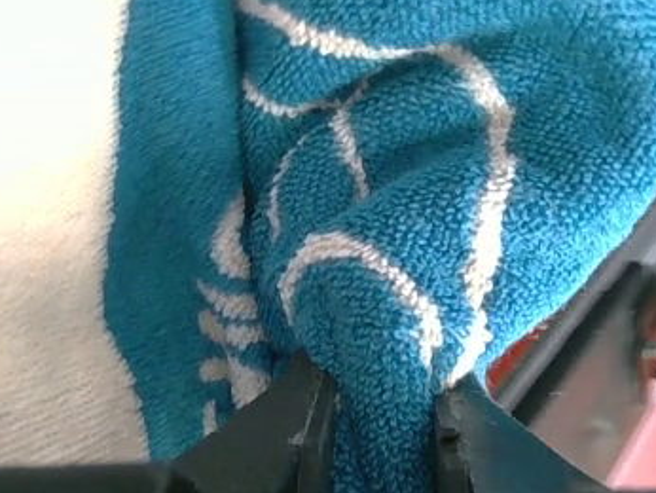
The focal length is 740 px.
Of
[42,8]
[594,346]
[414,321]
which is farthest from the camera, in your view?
[594,346]

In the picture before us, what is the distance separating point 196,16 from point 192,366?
67 mm

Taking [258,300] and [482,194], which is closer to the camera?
[482,194]

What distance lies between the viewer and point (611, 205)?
0.383 feet

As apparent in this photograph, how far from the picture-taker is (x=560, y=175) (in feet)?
0.378

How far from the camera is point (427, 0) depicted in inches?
4.66

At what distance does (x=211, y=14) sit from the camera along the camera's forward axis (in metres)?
0.136

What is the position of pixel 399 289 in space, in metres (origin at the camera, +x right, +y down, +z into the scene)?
(0.011, 0.006, 0.109)

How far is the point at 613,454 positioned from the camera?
0.436 m

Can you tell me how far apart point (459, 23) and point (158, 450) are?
10.1 cm

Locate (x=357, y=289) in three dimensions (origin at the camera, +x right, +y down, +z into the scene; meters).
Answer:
(0.005, 0.006, 0.110)

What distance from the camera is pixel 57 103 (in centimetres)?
13.5

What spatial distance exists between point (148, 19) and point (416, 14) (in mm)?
50

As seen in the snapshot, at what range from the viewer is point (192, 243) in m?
0.143

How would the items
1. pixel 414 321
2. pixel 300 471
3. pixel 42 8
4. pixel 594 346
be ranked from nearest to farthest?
1. pixel 300 471
2. pixel 414 321
3. pixel 42 8
4. pixel 594 346

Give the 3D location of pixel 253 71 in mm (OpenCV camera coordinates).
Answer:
(-13, -32, 137)

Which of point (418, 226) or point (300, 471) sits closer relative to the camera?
point (300, 471)

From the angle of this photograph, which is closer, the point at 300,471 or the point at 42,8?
the point at 300,471

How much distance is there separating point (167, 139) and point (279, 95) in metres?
0.023

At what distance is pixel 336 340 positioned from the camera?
0.112 m

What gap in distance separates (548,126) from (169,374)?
87 mm

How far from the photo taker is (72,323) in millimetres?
146
